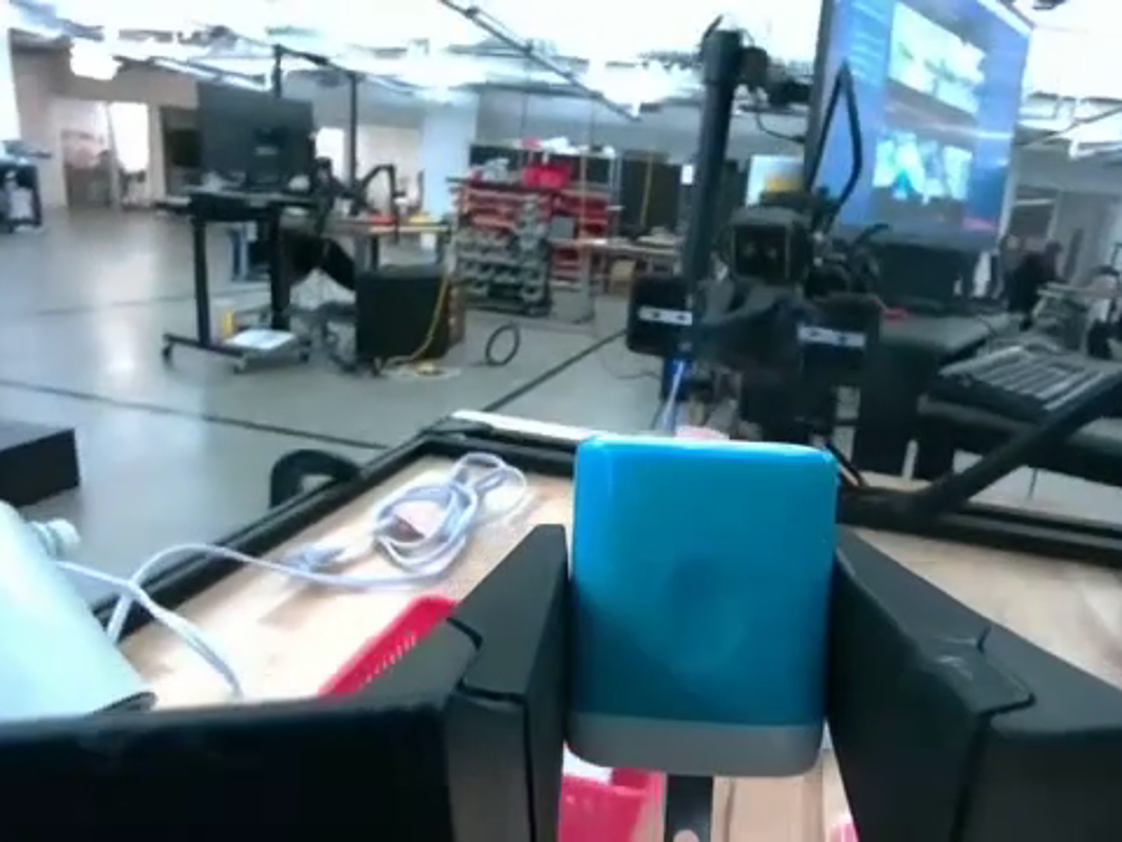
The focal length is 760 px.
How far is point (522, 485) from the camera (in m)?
0.708
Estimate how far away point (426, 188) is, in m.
5.194
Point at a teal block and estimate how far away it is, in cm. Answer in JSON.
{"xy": [704, 595], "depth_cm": 8.6}
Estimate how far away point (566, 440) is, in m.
0.834
